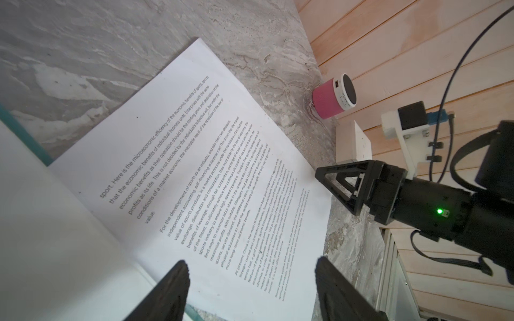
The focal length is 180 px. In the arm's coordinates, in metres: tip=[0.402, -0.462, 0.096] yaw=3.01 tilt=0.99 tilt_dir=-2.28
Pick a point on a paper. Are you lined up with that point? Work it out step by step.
Paper: pixel (188, 172)
Going straight down, the gripper lands at: (191, 255)
Offset right in the image ≈ -0.010 m
Offset up in the image ≈ 0.064 m
Image right, in the arm's axes = (cos(yaw), sin(yaw)) = (cos(3.01), sin(3.01)) = (-0.991, 0.131)
Image up, in the arm's axes = (-sin(yaw), cos(yaw)) = (-0.131, -0.991)
Move = offset right × image right + offset up × image up = -0.010 × (-0.991, 0.131) + 0.064 × (-0.131, -0.991) = (0.002, -0.065) m
Goal = tip + move = (0.402, -0.462) + (0.002, -0.065) = (0.404, -0.527) m
Distance to move = √(0.002² + (-0.065)²) = 0.065 m
Lined up (within 0.02 m)? 0.065 ≥ 0.02, so no
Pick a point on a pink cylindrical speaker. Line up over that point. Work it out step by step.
Pink cylindrical speaker: pixel (334, 97)
Going straight down, the gripper lands at: (191, 255)
Offset right in the image ≈ 0.222 m
Offset up in the image ≈ 0.224 m
Image right, in the arm's axes = (cos(yaw), sin(yaw)) = (cos(3.01), sin(3.01)) = (-0.991, 0.131)
Image up, in the arm's axes = (-sin(yaw), cos(yaw)) = (-0.131, -0.991)
Move = offset right × image right + offset up × image up = 0.222 × (-0.991, 0.131) + 0.224 × (-0.131, -0.991) = (-0.249, -0.193) m
Goal = tip + move = (0.402, -0.462) + (-0.249, -0.193) = (0.153, -0.655) m
Distance to move = √((-0.249)² + (-0.193)²) = 0.315 m
Already lined up (within 0.02 m)? 0.315 ≥ 0.02, so no
